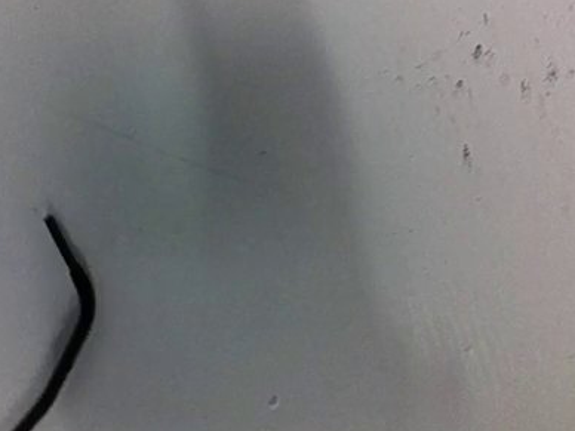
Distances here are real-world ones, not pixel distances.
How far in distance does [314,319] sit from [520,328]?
0.205 feet

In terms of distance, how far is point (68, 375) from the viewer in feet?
0.455

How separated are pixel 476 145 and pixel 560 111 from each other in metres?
0.034

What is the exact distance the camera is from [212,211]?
145mm

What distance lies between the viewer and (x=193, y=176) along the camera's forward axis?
0.146 m

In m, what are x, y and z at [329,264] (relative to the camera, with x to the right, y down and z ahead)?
(0.012, 0.014, 0.143)

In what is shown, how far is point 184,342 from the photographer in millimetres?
140

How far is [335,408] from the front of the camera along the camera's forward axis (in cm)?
13.8

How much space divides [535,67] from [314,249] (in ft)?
0.308

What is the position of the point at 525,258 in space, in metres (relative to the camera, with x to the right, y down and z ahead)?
(0.072, 0.012, 0.142)

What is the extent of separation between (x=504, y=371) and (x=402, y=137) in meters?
0.076

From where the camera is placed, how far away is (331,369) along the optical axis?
0.139 metres

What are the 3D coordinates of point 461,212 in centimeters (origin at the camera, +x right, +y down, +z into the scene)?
(5.1, -0.1, 14.4)

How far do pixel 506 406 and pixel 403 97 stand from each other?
0.098 meters

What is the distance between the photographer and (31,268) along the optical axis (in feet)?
0.469

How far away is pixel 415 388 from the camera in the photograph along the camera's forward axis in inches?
5.44

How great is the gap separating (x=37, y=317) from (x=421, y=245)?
0.383 ft

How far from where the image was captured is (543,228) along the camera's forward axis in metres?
0.143
